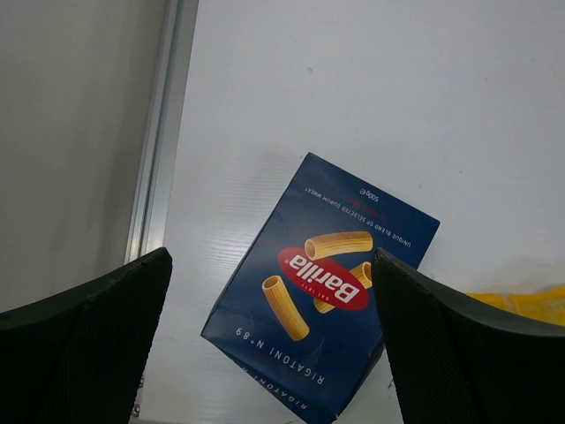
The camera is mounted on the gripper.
Q: Along the approach axis, how far is the red logo @ x=322, y=277 ahead of the jaws?
A: 68 millimeters
Q: how far forward must the claw go to be level with the yellow bag @ x=542, y=306
A: 58 millimeters
Q: what's the side-to-side gap from the fingers to the red logo @ x=322, y=277
A: 40 millimeters right
Q: Please report the distance between the lens and the box @ x=293, y=317.
A: 299 millimeters
Q: Does reaching the box @ x=293, y=317 mean moving the hand left or right?
A: Right
Q: Looking at the image, is the yellow bag @ x=542, y=306 situated on the gripper's left or right?
A: Right
